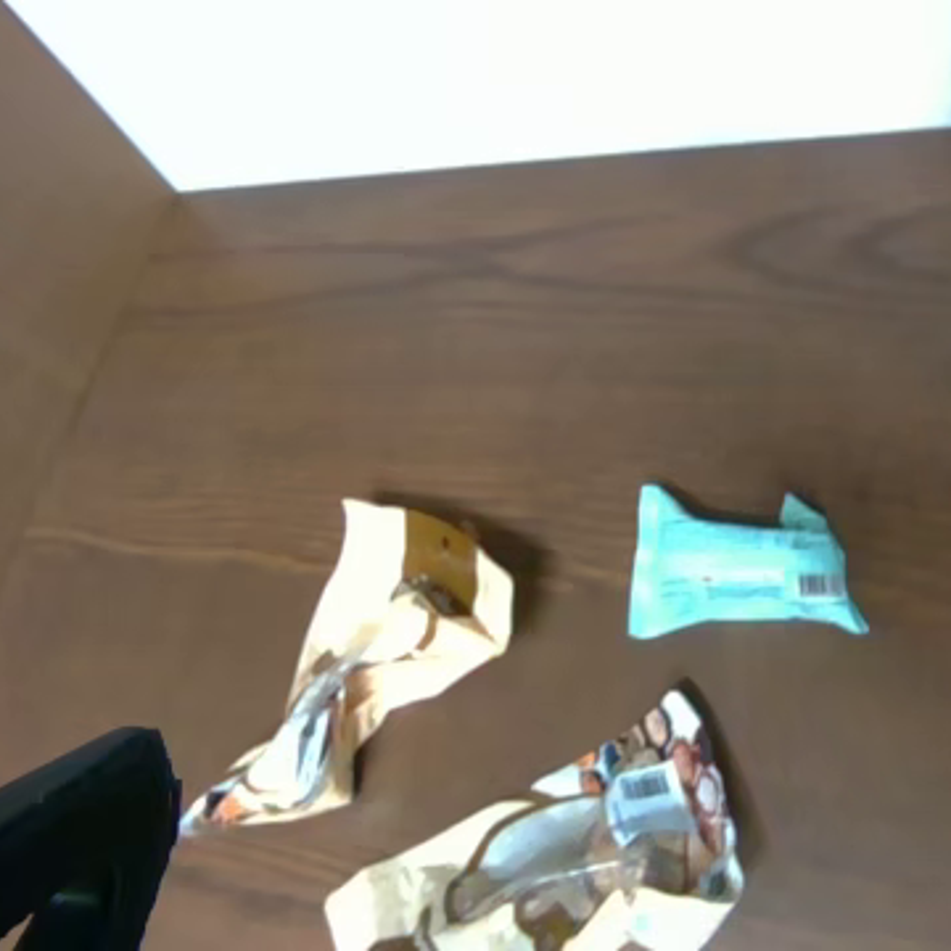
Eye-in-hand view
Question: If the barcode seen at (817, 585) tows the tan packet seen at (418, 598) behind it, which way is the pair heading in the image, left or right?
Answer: right

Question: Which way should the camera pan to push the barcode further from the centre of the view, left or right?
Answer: left

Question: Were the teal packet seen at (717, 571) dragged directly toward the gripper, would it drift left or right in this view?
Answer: left

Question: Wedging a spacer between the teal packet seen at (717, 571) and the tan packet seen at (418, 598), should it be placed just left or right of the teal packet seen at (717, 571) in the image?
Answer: left

